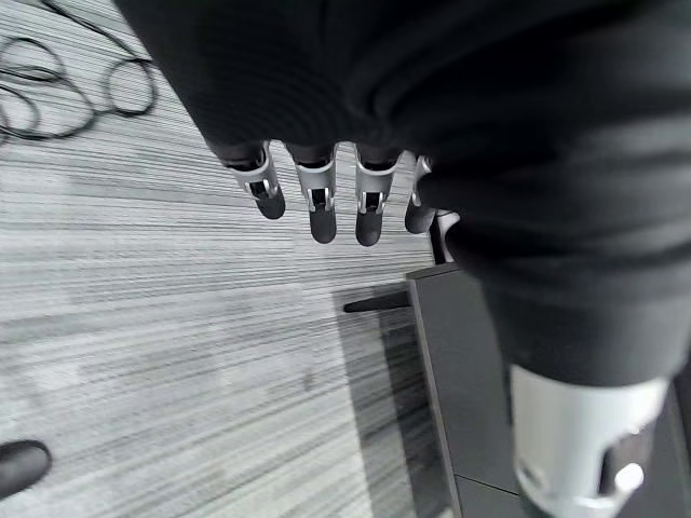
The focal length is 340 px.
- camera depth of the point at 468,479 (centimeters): 63.4
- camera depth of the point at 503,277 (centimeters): 6.1
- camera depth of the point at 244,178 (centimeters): 14.1
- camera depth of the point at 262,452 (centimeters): 60.9
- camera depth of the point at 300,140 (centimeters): 8.8
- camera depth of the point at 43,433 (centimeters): 44.2
